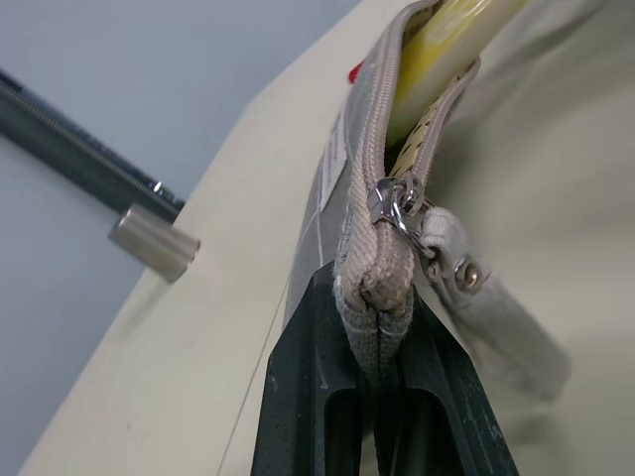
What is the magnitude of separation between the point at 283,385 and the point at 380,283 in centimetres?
2.2

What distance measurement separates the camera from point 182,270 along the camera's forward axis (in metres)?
0.45

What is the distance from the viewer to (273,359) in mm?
65

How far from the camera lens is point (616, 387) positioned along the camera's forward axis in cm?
8.6

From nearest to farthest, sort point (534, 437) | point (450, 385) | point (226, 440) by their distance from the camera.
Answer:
point (450, 385)
point (534, 437)
point (226, 440)

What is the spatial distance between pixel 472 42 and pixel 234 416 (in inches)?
7.85

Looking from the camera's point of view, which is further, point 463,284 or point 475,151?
point 475,151

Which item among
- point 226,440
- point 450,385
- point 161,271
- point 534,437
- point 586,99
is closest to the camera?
point 450,385

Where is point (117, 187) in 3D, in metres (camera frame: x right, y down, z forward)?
(-0.425, -0.112, 0.829)

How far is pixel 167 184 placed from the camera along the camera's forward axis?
2.903 ft

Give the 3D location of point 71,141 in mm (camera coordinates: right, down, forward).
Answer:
(-496, -201, 784)

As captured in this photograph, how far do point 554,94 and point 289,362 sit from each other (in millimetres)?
172

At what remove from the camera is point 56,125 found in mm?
771

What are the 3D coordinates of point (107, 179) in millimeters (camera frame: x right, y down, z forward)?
(-442, -128, 820)

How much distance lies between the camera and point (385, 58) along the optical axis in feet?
0.38

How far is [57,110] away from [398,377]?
3.075 feet

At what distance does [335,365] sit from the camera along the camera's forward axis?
6.1cm

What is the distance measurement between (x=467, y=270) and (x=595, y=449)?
5.2 cm

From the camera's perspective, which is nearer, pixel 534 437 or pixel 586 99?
pixel 534 437

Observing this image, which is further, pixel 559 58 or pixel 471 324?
pixel 559 58

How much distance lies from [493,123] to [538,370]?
134mm

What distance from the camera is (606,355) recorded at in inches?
3.52

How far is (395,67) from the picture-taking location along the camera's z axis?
0.11 meters
